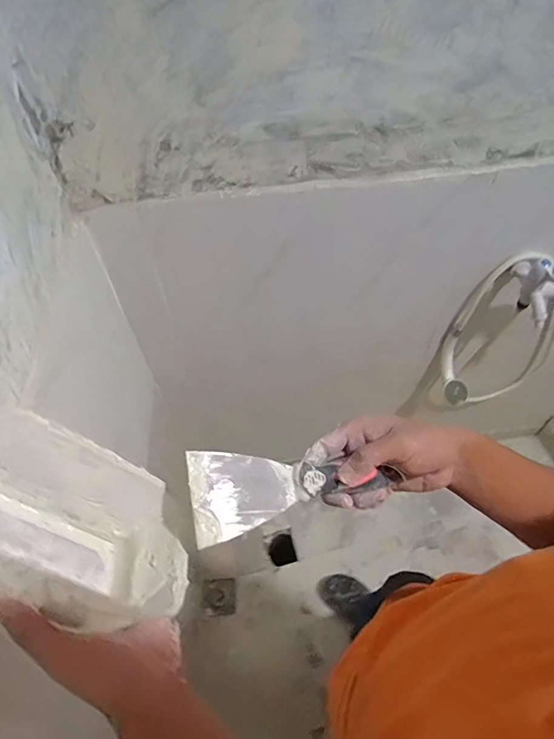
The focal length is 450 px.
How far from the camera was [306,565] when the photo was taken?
1.444m

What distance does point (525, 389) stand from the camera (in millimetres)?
1607

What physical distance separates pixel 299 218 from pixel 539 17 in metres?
0.426

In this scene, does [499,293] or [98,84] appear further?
[499,293]

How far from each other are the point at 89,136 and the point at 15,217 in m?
0.178

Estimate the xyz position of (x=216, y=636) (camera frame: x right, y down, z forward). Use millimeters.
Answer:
(-181, 799, 1335)

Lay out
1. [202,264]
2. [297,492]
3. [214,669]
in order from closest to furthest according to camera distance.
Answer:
1. [297,492]
2. [202,264]
3. [214,669]

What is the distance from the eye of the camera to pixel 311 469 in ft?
1.277

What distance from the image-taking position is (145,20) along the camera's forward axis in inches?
20.99

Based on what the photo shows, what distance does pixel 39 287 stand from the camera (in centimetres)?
58.0

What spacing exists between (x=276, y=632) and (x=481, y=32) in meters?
1.494

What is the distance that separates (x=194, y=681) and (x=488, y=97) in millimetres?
1526

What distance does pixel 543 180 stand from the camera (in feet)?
2.688

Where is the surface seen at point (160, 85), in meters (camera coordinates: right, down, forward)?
(-0.155, -0.376, 0.591)

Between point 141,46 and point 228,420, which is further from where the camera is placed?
point 228,420

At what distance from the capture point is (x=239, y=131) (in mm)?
650

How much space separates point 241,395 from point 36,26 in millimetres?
791

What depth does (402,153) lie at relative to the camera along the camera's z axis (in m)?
0.719

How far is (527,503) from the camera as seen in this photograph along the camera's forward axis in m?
0.431

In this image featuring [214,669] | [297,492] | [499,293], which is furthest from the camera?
[214,669]

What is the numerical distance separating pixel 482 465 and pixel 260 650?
47.26 inches

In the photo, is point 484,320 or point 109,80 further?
point 484,320

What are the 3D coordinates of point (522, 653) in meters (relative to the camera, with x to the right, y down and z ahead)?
(0.145, 0.168, 0.264)
